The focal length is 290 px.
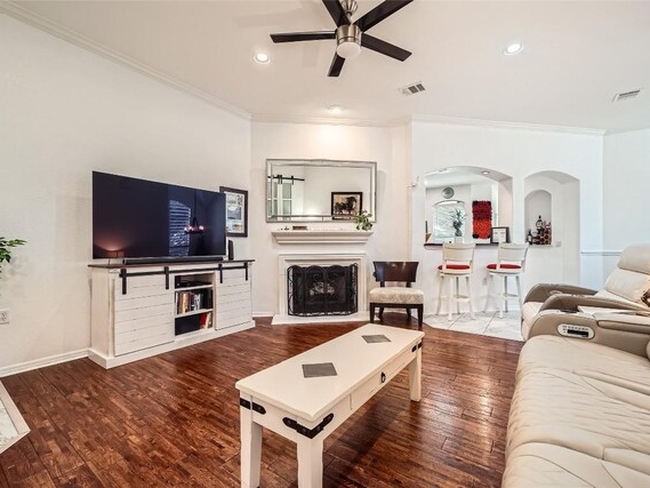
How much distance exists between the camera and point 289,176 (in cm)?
422

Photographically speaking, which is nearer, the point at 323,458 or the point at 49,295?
the point at 323,458

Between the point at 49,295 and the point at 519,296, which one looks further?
the point at 519,296

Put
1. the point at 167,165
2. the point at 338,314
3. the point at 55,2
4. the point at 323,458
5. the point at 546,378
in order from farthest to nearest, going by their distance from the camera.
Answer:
the point at 338,314 → the point at 167,165 → the point at 55,2 → the point at 323,458 → the point at 546,378

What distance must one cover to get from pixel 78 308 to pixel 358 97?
12.1ft

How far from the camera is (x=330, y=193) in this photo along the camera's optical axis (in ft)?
14.0

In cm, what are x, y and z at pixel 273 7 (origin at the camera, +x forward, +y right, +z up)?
(227, -39, 182)

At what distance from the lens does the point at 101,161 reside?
2.85m

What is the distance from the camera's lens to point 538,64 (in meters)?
2.90

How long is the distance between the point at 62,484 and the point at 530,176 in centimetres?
605

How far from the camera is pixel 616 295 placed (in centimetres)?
265

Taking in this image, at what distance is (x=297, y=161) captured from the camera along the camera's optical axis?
4.20 meters

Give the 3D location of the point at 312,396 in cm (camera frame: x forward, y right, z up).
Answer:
(115, -5, -59)

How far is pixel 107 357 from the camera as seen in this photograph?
8.27 ft

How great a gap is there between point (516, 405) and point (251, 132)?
13.7 feet

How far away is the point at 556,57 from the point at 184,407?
432cm

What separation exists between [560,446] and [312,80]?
3.52 meters

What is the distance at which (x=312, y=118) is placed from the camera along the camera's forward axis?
13.8 feet

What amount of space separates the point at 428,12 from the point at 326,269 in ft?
9.65

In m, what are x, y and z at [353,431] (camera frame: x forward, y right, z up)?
(1.64, 0.16, -1.05)

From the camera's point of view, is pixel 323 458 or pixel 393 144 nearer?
pixel 323 458

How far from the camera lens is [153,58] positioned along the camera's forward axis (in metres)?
2.96

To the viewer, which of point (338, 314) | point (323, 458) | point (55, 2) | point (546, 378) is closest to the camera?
point (546, 378)
